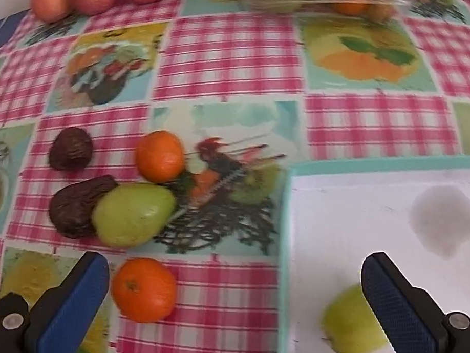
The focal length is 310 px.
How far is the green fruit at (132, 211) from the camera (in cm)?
18.0
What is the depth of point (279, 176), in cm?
20.1
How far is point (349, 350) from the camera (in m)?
0.121
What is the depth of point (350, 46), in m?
0.242
